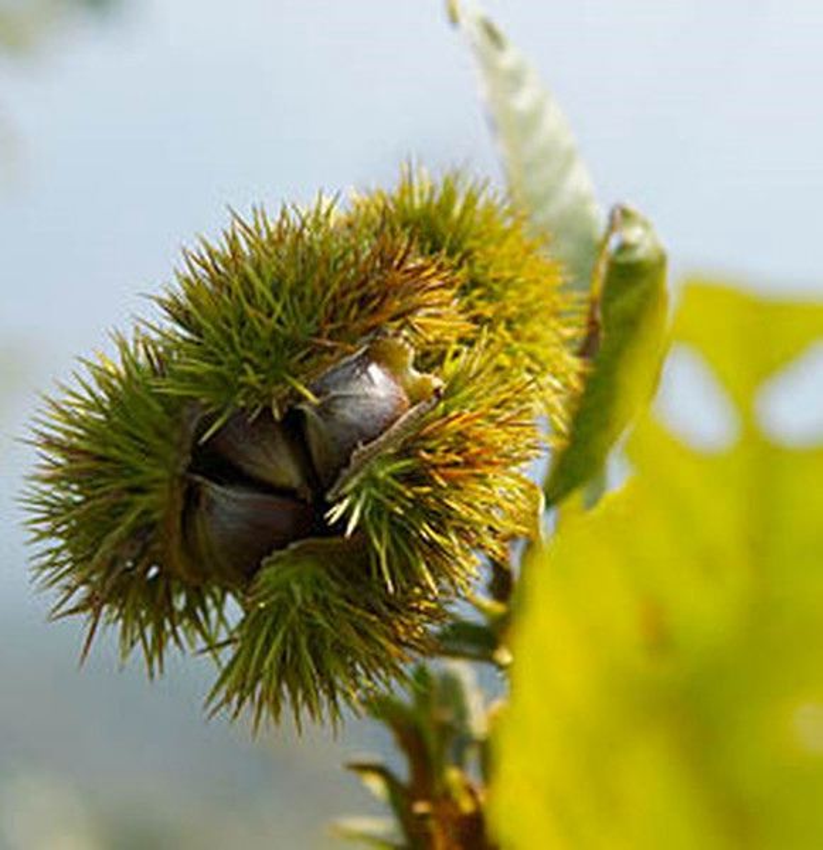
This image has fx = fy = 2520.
Operator: Find the distance between the green leaf located at 616,349 and the camera. Tell me briefly.
Robot: The green leaf located at 616,349 sits about 364mm away.
Operator: distance camera the spiny husk located at 309,398
Tell me briefly.
Robot: Looks like 335mm.
Operator: What's the distance from my viewpoint to pixel 295,310? Tell me briefly.
Robot: It's about 340mm away.
Operator: How far is pixel 276,468 from me, looking through this camera? Tell me briefly.
Robot: It's about 337mm away.
Operator: What's the distance to pixel 465,309 from the camera position? Tell me briefly.
Robot: About 356mm.
Operator: From the camera's point of view, is pixel 455,721 more than 220mm away? (Y/N)
Robot: Y.
